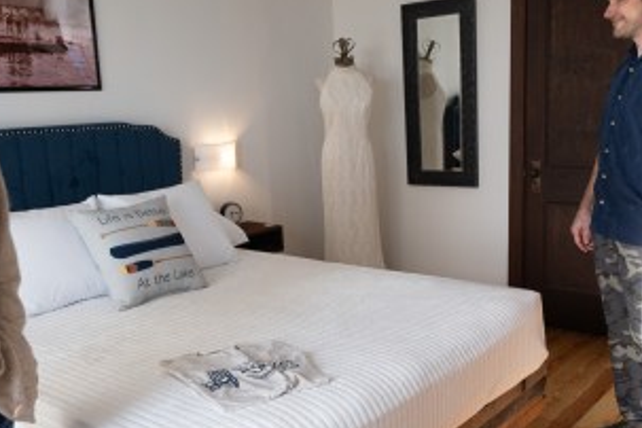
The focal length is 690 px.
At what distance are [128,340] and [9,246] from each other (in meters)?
0.88

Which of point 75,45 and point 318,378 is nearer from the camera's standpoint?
point 318,378

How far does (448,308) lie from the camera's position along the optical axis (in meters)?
2.35

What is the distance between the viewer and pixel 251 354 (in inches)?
75.4

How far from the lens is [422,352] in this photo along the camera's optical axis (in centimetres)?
197

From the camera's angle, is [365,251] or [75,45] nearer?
[75,45]

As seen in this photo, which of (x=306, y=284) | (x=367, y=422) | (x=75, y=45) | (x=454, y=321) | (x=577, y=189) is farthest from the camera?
(x=577, y=189)

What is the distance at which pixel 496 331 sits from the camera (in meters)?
2.23

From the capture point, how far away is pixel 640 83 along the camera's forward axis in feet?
7.85

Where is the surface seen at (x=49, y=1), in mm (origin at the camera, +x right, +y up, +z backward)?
(-1262, 986, -3154)

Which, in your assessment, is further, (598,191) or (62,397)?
(598,191)

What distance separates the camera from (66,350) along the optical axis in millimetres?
2006

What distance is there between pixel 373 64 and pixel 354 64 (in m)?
0.14

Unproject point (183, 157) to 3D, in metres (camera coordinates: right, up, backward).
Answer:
(-0.77, 0.31, -3.81)

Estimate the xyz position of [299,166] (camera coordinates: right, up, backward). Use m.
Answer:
(-0.15, 0.31, -4.59)

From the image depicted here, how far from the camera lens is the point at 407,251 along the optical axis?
471 centimetres

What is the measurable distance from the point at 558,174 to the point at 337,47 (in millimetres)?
1642

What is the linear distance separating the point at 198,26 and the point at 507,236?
7.13ft

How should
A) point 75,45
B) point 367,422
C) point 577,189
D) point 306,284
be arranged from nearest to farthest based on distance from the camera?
point 367,422
point 306,284
point 75,45
point 577,189

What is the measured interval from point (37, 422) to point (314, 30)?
11.6ft

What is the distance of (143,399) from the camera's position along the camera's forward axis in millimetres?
1643

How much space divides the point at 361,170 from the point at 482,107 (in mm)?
789

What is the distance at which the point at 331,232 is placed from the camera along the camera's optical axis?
171 inches
